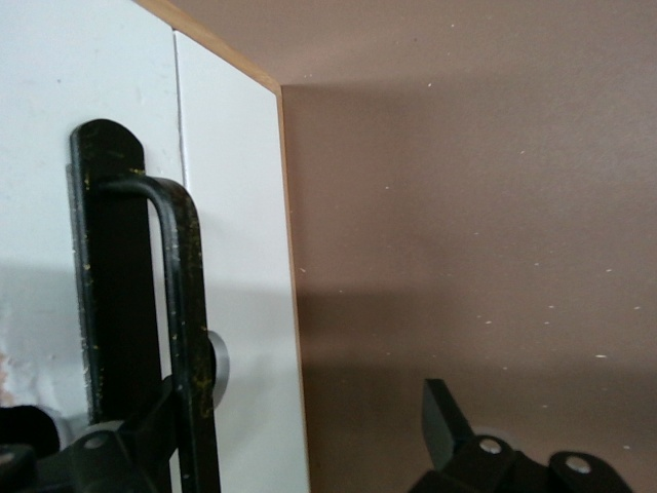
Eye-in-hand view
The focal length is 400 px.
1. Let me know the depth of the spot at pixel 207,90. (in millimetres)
Roughly 205 mm.
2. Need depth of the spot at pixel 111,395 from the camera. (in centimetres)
Roughly 13.8 cm.
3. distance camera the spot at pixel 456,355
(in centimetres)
Roughly 25.6 cm.
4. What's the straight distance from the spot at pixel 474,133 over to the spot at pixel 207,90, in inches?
Roughly 6.3 in.
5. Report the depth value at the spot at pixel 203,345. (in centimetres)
Roughly 13.5 cm.
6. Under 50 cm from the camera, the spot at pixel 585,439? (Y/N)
Y.
